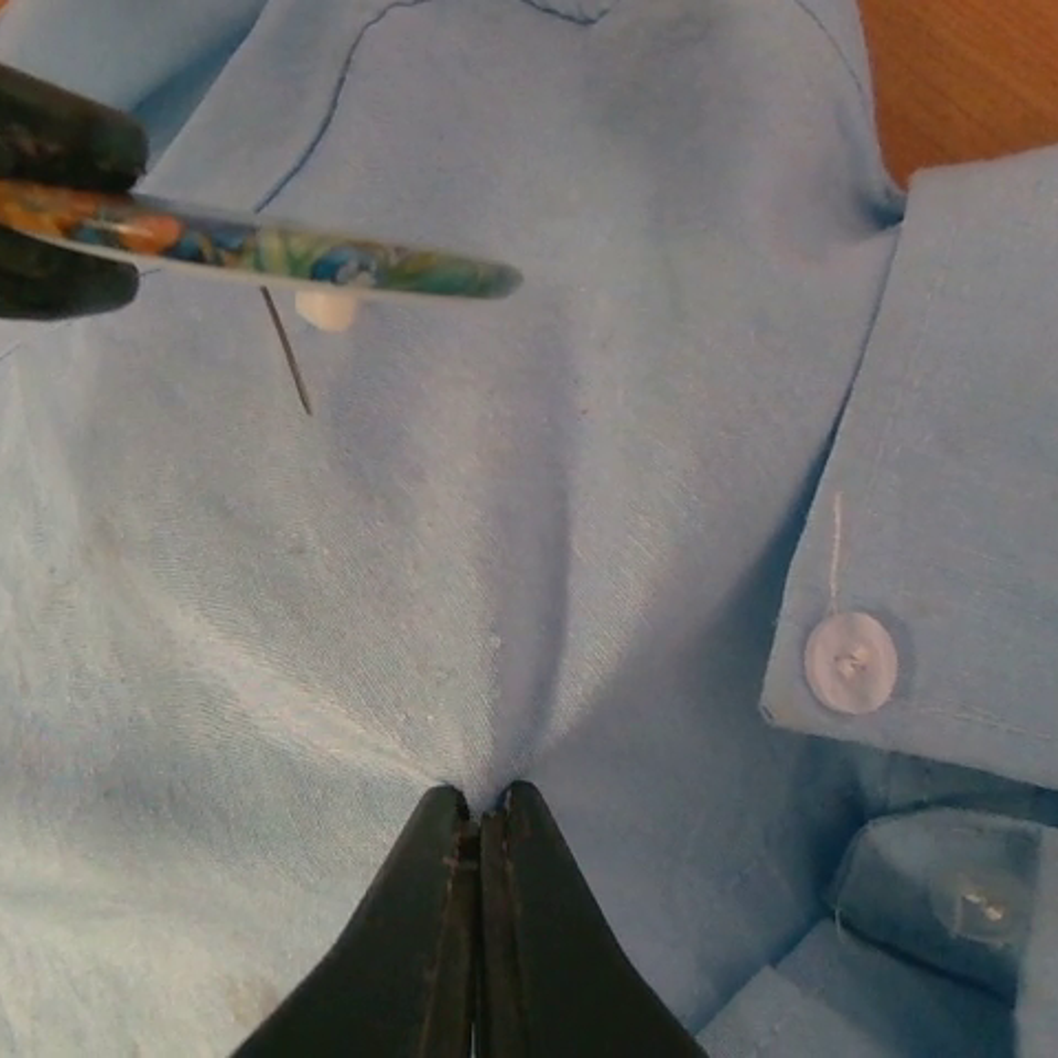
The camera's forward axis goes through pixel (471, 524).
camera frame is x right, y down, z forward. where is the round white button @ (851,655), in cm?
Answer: (4.3, 1.5, 9.7)
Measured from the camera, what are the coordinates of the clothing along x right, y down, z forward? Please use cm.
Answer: (-6.5, 2.3, 16.6)
